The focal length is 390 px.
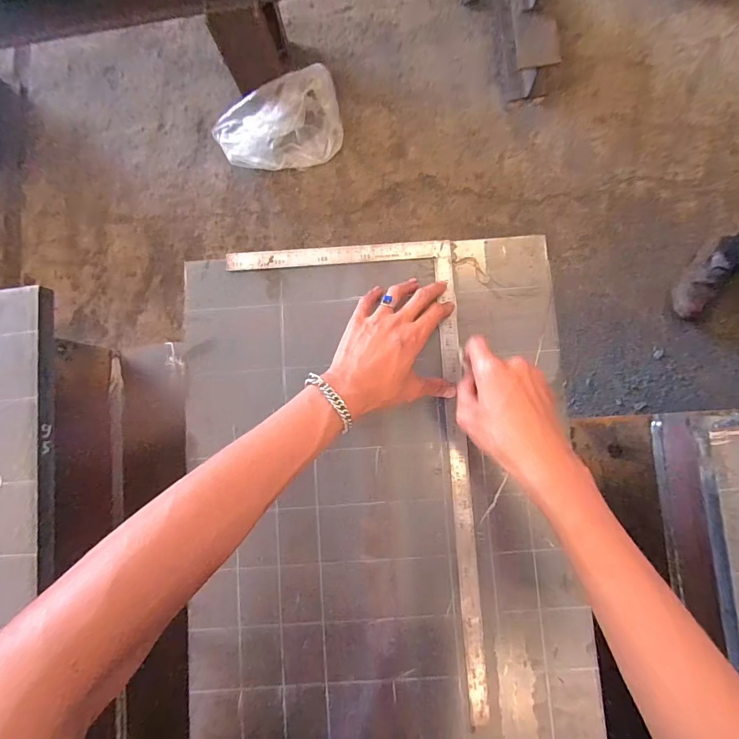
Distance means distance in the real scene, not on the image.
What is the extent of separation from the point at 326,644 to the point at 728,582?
0.406 metres

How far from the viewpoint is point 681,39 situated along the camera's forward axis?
48.74 inches

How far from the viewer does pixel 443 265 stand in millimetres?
454

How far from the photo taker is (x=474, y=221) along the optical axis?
125.6 cm

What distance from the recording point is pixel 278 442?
0.287 m

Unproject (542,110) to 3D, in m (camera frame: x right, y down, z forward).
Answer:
(0.559, -0.836, 1.267)

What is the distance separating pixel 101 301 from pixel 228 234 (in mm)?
481

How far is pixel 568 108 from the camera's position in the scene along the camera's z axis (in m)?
1.267

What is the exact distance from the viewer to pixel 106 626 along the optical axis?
0.188 meters

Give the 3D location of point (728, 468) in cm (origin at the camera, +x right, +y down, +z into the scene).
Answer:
(36.1, 9.9, 39.5)

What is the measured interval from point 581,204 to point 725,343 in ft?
1.940

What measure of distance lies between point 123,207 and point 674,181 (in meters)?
1.759

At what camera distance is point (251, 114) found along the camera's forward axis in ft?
4.084

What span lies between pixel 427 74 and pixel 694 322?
1146mm

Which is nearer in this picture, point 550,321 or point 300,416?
point 300,416

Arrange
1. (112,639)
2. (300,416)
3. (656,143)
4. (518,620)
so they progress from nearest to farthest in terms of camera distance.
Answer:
(112,639) < (300,416) < (518,620) < (656,143)

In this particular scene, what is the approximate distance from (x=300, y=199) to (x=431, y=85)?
564 millimetres

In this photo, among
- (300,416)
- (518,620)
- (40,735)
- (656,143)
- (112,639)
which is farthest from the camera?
(656,143)

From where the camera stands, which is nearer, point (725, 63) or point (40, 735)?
point (40, 735)

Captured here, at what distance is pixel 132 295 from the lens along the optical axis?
4.346ft

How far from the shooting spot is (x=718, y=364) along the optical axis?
1.161 meters

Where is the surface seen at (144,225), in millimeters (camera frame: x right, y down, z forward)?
(-756, -484, 1317)

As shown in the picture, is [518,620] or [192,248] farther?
[192,248]
